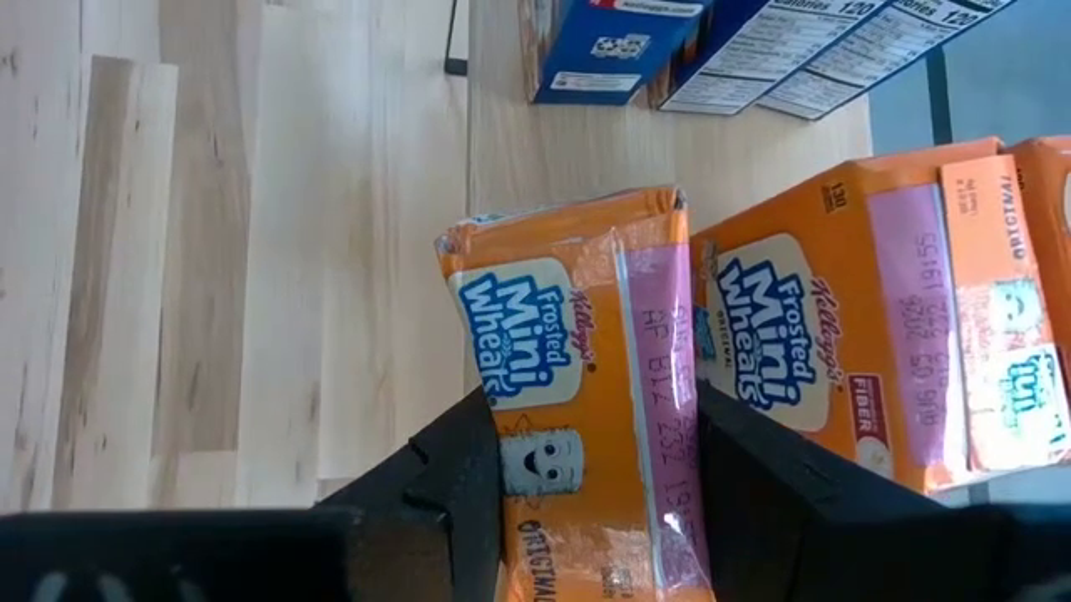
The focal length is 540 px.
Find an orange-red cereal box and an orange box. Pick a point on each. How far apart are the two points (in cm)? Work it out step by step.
Orange-red cereal box: at (566, 275), depth ~ 8.2 cm
Orange box: at (864, 278), depth ~ 11.3 cm
Gap across the image ~ 6.4 cm
Depth gap = 11.3 - 8.2 = 3.1 cm
Total distance = sqrt(gap across the image**2 + depth gap**2) = sqrt(6.4**2 + 3.1**2) = 7.1 cm
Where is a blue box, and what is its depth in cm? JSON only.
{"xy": [753, 44], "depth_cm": 18.4}
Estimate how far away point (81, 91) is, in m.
0.313
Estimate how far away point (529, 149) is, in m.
0.220
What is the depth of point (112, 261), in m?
0.307
